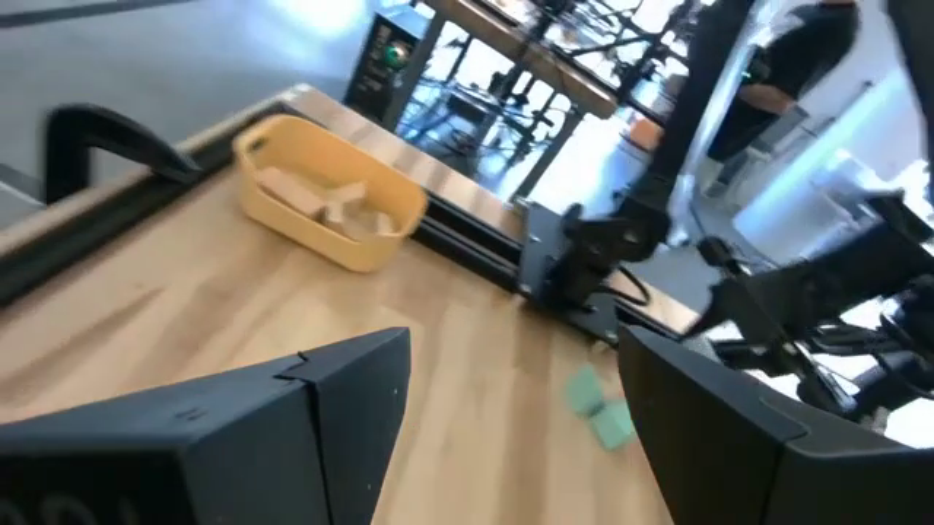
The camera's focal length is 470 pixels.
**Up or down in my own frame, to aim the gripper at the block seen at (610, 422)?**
Down

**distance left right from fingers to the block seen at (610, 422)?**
Right by 11.1 centimetres

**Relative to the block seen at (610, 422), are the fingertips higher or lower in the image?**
Higher

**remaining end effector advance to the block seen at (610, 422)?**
~24.8 centimetres

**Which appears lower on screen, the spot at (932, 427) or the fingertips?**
The spot at (932, 427)

